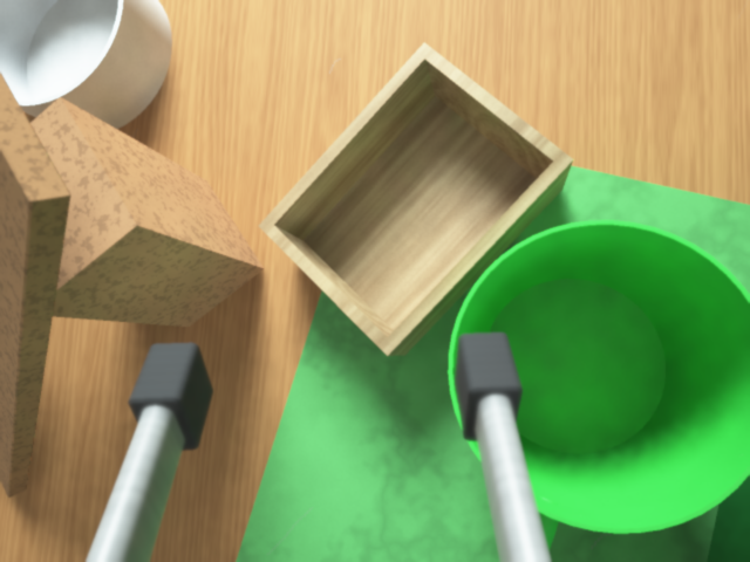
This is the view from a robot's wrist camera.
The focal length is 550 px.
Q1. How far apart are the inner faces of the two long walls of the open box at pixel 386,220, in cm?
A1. approx. 6.9 centimeters

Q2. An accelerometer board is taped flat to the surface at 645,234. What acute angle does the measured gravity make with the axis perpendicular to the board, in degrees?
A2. approx. 89°

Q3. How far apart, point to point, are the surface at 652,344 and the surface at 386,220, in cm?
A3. approx. 12.7 centimeters

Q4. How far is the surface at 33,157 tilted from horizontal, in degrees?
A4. approx. 51°

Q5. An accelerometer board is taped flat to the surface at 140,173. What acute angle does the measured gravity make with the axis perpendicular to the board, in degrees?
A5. approx. 90°

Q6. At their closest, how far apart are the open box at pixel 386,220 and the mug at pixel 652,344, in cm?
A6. approx. 1.1 centimeters

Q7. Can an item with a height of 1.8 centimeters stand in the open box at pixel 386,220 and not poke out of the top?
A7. yes

